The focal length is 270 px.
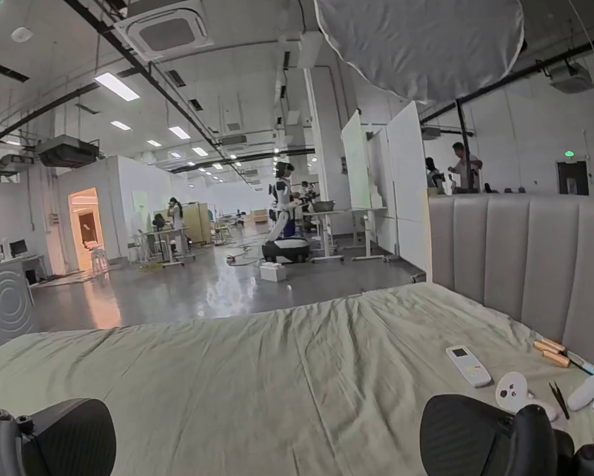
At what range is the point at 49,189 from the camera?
17.779ft

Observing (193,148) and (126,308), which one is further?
(193,148)

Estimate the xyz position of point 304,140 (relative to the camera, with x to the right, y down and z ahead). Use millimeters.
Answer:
(228, -2701, 7357)

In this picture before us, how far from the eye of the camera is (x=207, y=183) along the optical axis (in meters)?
7.26

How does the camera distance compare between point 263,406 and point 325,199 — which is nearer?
point 263,406

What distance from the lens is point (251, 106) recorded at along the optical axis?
7.50 m

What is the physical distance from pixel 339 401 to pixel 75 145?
7.65 metres

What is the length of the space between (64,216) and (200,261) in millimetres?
4639

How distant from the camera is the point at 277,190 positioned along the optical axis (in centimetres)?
401.0

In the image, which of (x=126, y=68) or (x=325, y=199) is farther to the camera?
(x=325, y=199)

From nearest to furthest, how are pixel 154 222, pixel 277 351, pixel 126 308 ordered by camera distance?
pixel 277 351, pixel 126 308, pixel 154 222

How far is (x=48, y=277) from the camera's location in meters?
5.08

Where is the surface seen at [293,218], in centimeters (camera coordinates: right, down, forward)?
(-4.7, -30.1, 430.4)

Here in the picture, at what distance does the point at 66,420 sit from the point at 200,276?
14.113 feet

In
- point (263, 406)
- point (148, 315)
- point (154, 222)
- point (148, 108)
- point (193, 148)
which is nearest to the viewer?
point (263, 406)

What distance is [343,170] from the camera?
5.85 metres

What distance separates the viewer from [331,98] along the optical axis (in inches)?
229.93

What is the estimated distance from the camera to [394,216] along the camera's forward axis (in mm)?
3506

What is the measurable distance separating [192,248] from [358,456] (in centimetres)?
714.3

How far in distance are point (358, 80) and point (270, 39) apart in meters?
2.32

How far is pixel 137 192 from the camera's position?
6.76m

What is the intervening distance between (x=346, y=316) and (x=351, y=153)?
3941 mm

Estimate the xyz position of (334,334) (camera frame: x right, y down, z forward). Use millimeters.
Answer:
(111, 267, 737)
